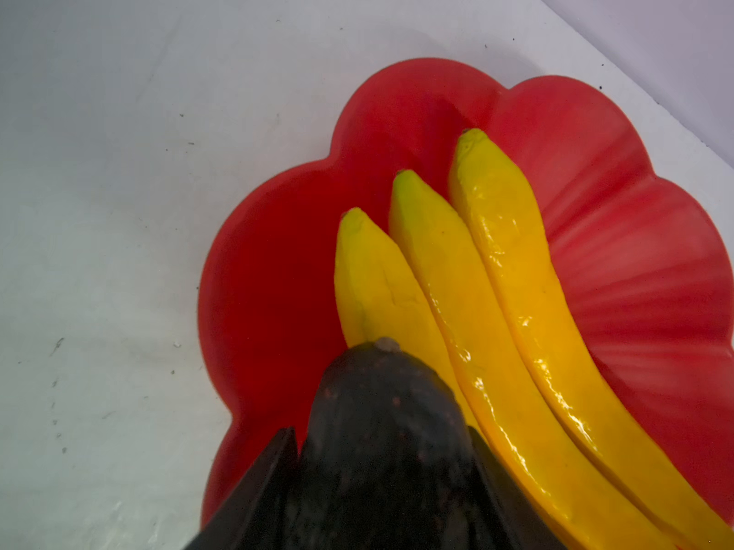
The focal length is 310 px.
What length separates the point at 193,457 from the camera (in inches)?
5.47

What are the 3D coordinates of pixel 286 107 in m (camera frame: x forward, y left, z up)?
(0.163, 0.042, 0.082)

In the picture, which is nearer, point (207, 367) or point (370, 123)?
point (207, 367)

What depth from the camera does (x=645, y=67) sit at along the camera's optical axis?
23.9 centimetres

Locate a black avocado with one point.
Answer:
(374,404)

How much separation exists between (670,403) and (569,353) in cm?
8.2

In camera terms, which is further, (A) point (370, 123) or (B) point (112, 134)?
(B) point (112, 134)

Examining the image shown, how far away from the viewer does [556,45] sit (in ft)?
0.68

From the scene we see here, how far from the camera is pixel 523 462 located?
12.4 cm

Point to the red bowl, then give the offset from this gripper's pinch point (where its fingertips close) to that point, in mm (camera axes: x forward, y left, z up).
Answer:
(635, 285), offset (73, -148, 44)

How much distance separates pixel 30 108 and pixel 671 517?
12.42 inches

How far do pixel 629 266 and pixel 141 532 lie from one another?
0.26 m

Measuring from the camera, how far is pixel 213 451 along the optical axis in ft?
0.46

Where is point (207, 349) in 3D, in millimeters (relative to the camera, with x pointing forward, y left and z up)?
(98, 49, -21)

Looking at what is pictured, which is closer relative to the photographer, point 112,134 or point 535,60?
point 112,134

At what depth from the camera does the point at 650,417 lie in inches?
6.37

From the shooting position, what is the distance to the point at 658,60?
233mm

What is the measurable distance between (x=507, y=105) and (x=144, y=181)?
170 millimetres

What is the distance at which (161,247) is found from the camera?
0.475ft
